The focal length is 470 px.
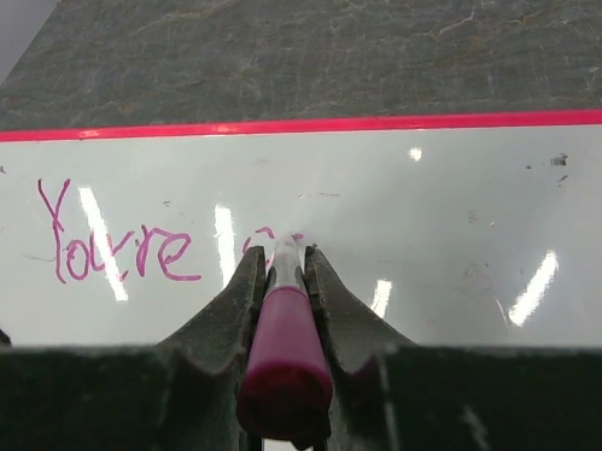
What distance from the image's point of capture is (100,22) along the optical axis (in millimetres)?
641

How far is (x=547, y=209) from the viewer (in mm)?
193

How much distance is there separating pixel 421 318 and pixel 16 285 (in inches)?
9.25

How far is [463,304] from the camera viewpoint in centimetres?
20.9

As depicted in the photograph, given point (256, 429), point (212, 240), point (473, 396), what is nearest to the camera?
point (473, 396)

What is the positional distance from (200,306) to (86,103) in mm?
439

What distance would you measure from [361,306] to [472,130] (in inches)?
4.98

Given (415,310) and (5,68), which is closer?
(415,310)

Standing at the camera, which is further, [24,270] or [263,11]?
[263,11]

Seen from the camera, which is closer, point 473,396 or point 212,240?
point 473,396

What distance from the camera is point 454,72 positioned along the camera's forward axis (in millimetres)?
427

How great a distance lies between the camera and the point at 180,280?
24.8cm

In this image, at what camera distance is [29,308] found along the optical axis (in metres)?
0.281

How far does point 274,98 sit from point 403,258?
314mm

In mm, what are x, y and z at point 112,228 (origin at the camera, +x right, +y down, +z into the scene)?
(-103, 2, 255)

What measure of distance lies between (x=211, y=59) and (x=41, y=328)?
36.4 cm

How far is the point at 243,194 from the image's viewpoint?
0.231 meters

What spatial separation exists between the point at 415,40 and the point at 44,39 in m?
0.545

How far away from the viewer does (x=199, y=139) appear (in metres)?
0.232

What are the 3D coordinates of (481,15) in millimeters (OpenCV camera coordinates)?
(174, -202, 444)

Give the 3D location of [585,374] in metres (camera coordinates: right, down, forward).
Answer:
(0.021, 0.011, 0.035)

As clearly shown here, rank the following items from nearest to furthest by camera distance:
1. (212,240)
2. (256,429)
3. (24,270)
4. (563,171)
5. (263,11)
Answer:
(256,429) < (563,171) < (212,240) < (24,270) < (263,11)

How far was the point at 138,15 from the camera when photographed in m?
0.619
